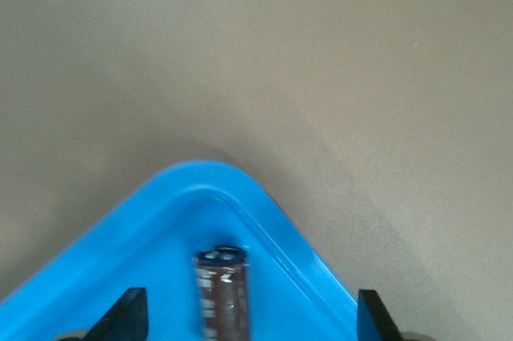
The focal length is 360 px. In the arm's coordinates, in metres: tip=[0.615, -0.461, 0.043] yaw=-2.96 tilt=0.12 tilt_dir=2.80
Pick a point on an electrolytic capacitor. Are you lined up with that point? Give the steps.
Electrolytic capacitor: at (222, 306)
Going straight down, the gripper lands at: (250, 283)
Error right in the image ≈ -0.015 m
Error up in the image ≈ -0.007 m
Image right, in the arm's axes = (cos(yaw), sin(yaw)) = (cos(-2.96), sin(-2.96)) = (-0.984, -0.181)
Image up, in the arm's axes = (-sin(yaw), cos(yaw)) = (0.181, -0.984)
Move = error right · image right + error up · image up = -0.015 · (-0.984, -0.181) + (-0.007) · (0.181, -0.984) = (0.013, 0.010) m
Target = tip + move = (0.615, -0.461) + (0.013, 0.010) = (0.628, -0.451) m
Distance to move = √(0.013² + 0.010²) = 0.016 m
Lined up (within 0.02 m)? 0.016 < 0.02, so yes
